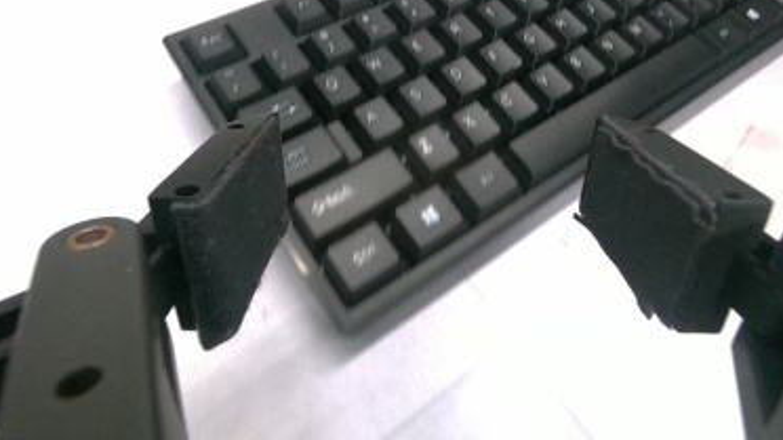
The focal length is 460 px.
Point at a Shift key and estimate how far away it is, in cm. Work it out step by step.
Position in the image: (369, 188)
Opposite edges: (300, 228), (403, 166)
Size in pixels = √((403 - 300)² + (228 - 166)²) = 120 px
True size ≈ 3.8 cm
Distance from the camera = focal length × true size / size in pixels = 460 × 3.8 / 120 = 14.6 cm
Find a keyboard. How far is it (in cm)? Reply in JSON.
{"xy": [438, 66], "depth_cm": 17.5}
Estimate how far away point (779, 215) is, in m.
0.178
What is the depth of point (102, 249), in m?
0.068
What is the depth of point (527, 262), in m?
0.157
